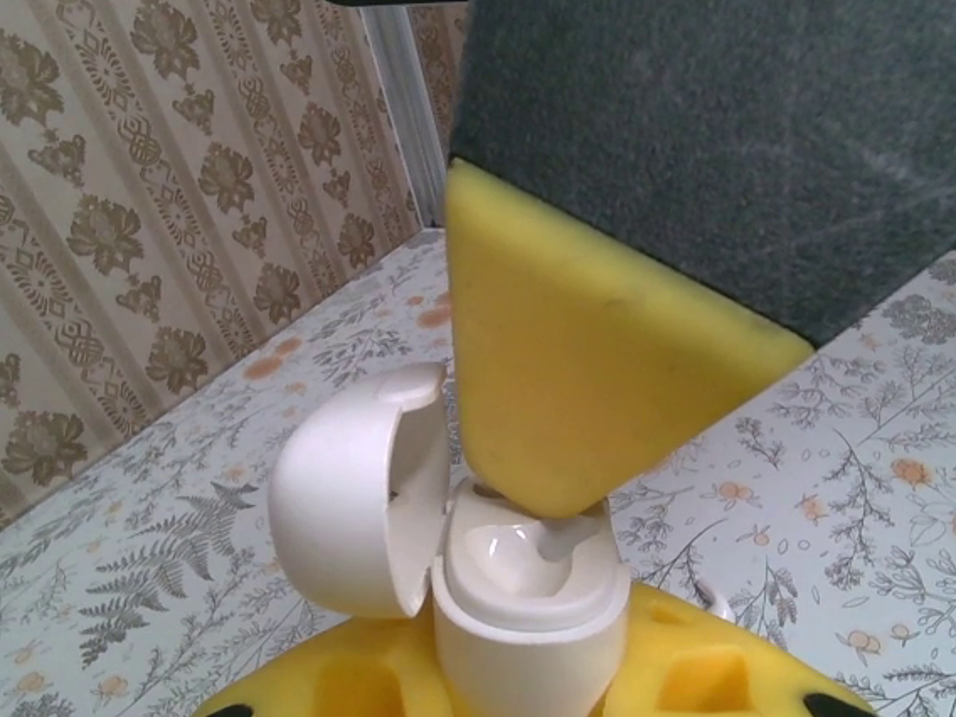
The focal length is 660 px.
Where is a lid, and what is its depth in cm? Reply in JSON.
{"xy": [354, 510], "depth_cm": 6.3}
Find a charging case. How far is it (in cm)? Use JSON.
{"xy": [517, 655], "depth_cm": 6.4}
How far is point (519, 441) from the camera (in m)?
0.070
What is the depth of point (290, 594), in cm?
40.9
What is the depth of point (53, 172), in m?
0.551
